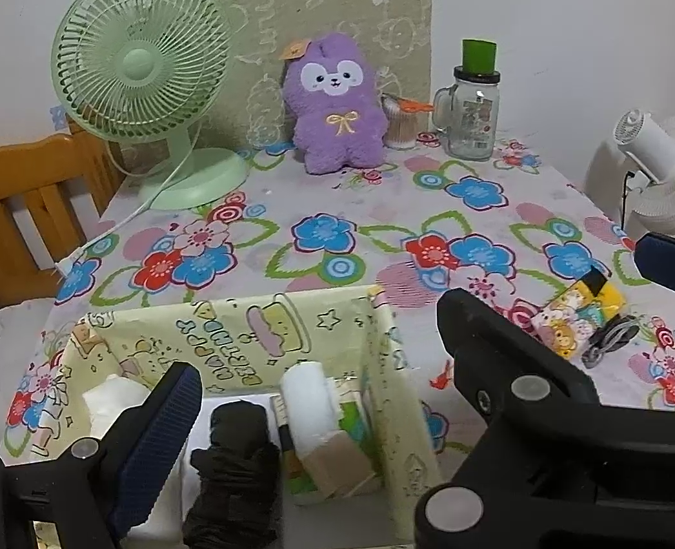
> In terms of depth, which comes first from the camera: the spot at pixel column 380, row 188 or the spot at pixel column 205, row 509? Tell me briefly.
Closer: the spot at pixel column 205, row 509
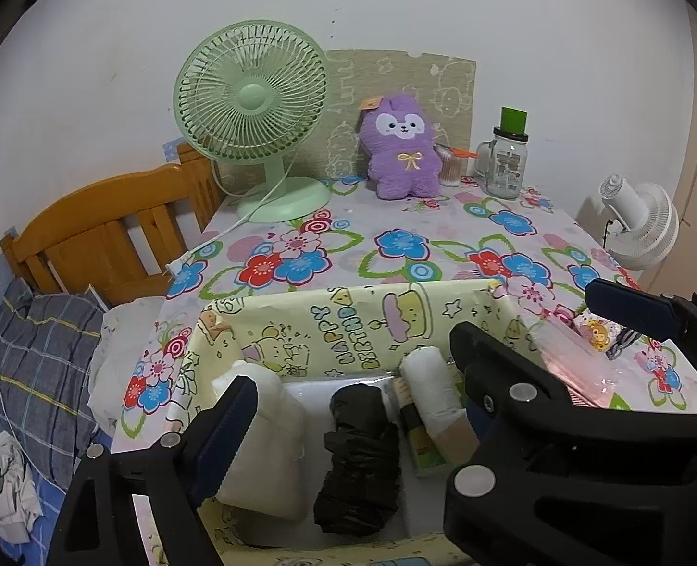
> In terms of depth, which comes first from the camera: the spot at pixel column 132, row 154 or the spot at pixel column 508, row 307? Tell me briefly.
Closer: the spot at pixel column 508, row 307
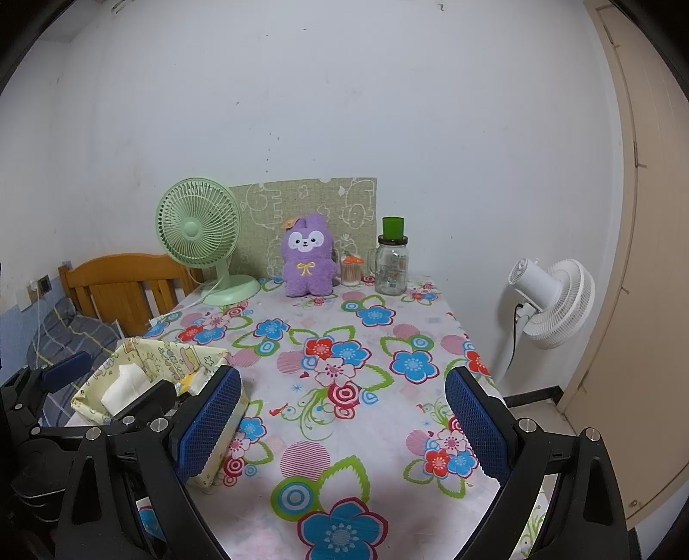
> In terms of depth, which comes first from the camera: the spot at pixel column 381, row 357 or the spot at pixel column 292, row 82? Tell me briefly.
Closer: the spot at pixel column 381, row 357
